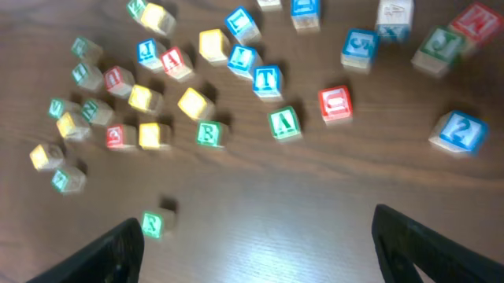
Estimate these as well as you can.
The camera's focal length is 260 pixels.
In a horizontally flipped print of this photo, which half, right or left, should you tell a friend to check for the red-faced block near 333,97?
left
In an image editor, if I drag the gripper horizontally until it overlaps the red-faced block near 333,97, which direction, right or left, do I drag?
right
